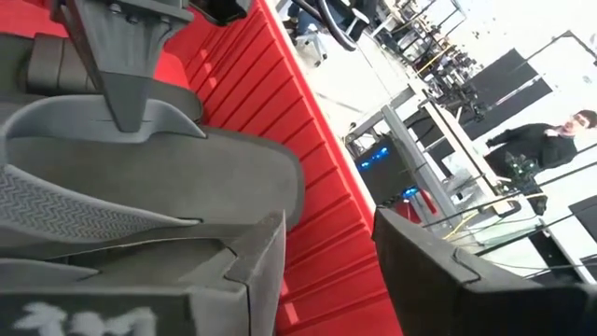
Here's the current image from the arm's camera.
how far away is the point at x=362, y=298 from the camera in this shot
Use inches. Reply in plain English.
From where the picture was taken, the point at x=362, y=298 is about 10.5 inches away.
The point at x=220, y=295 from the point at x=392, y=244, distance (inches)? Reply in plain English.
As the crow flies, the point at x=220, y=295 to the point at x=392, y=244 is 2.3 inches.
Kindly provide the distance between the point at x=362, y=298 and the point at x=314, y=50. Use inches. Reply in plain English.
Straight-line distance, the point at x=362, y=298 to the point at x=314, y=50: 133.1 inches.
